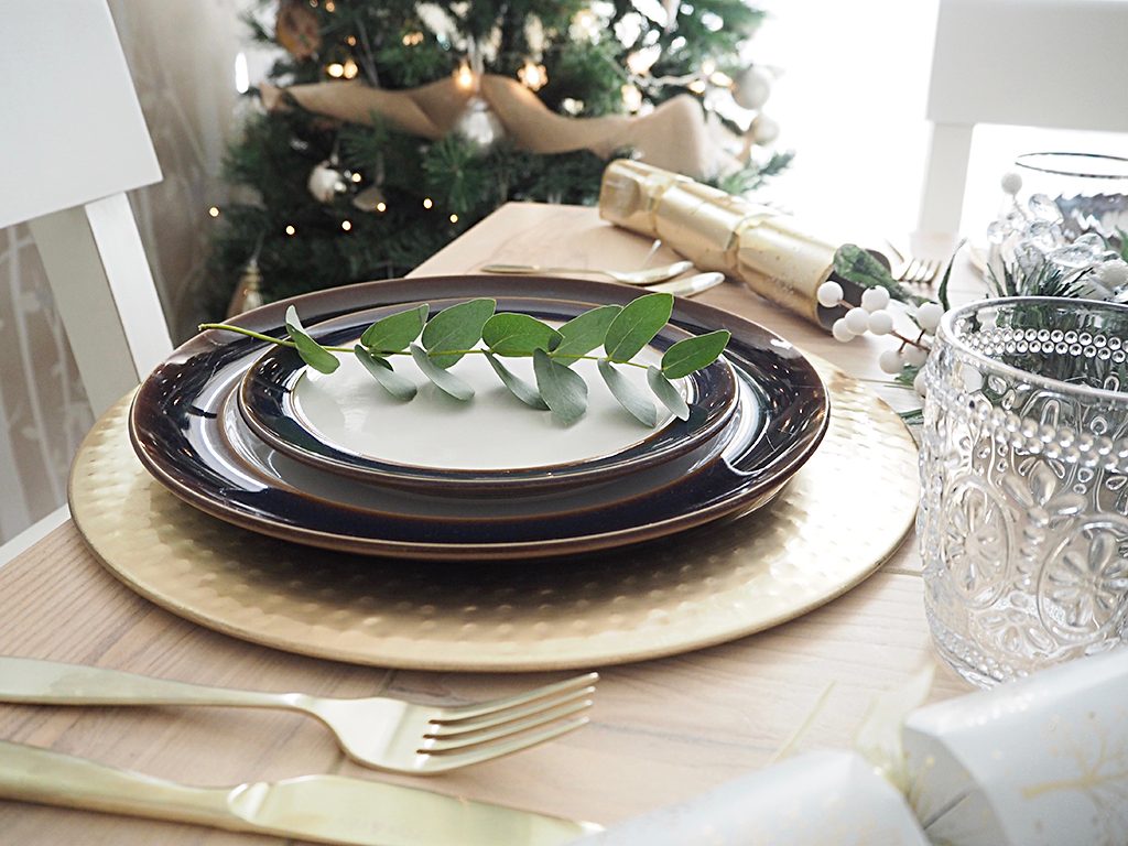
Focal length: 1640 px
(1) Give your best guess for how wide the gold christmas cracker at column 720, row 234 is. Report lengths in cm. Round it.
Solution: Best guess: 5 centimetres.
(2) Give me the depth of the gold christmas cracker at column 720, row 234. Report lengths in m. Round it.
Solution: It's about 0.96 metres away.
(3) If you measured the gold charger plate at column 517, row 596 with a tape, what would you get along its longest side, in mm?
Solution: About 297 millimetres, I think.
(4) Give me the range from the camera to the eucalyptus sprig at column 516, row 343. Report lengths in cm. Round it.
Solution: 67 centimetres, roughly.
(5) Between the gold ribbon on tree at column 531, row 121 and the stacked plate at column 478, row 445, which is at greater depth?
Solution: The gold ribbon on tree is the farther one.
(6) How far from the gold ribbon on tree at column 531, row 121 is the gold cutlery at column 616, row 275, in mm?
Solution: About 803 millimetres, straight-line.
